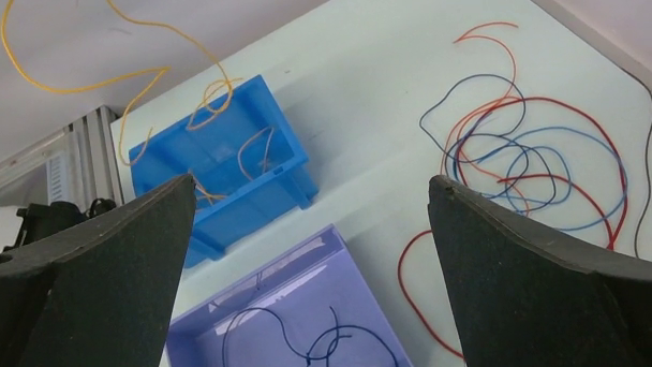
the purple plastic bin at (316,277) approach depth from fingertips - 11 centimetres.
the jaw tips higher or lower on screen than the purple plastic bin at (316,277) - Higher.
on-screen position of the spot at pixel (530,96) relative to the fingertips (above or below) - Above.
